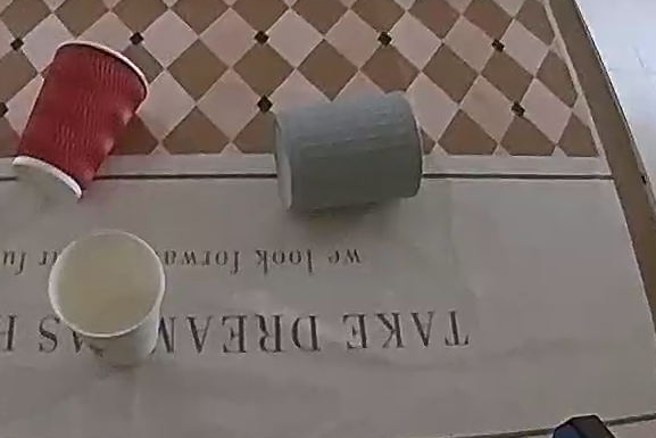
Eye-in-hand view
<question>If the white paper cup @ x=111, y=294 were pulled directly toward the grey cup @ x=347, y=151, would it move to the left or right in the image?</question>
<answer>right</answer>
<question>Which would survive longer if the image were gradually cropped from the right: the grey cup @ x=347, y=151 or the white paper cup @ x=111, y=294?</question>
<answer>the white paper cup</answer>
